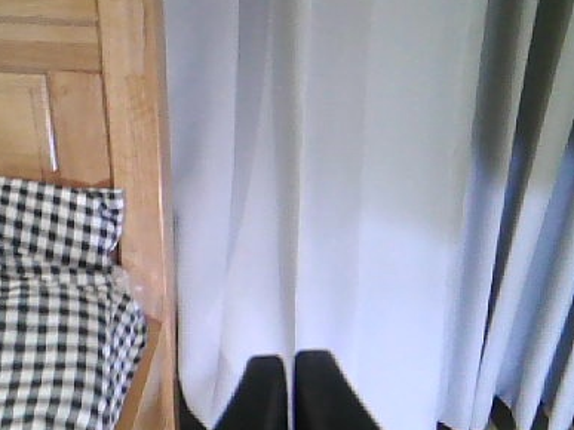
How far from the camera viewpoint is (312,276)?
3.303ft

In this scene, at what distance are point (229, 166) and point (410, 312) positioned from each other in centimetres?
33.5

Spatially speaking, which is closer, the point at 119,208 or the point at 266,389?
the point at 266,389

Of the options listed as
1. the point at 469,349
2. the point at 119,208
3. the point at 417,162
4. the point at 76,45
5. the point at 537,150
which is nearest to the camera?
the point at 76,45

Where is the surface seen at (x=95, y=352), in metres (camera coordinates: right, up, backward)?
(-0.192, -0.138, -0.741)

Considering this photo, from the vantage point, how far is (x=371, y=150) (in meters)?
0.985

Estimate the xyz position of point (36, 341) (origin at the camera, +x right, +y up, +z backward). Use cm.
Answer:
(-24.8, -12.6, -73.1)

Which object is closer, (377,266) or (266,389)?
(266,389)

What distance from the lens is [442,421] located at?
134.5 centimetres

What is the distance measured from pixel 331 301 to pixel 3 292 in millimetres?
450

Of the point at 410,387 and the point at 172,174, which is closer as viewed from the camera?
the point at 172,174

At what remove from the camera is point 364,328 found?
42.44 inches

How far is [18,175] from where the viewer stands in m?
0.909

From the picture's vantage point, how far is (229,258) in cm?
104.7

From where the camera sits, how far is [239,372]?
1.063m

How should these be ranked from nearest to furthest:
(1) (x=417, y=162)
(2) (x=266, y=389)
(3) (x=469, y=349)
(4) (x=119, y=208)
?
(2) (x=266, y=389) < (4) (x=119, y=208) < (1) (x=417, y=162) < (3) (x=469, y=349)

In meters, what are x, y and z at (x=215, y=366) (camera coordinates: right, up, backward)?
(-0.104, -0.223, -1.073)

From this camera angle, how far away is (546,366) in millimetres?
1284

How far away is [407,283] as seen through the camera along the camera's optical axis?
3.450ft

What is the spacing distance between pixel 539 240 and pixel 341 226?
1.248 ft

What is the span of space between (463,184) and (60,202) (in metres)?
0.523

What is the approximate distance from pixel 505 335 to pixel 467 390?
126 mm

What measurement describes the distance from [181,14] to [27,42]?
0.652ft
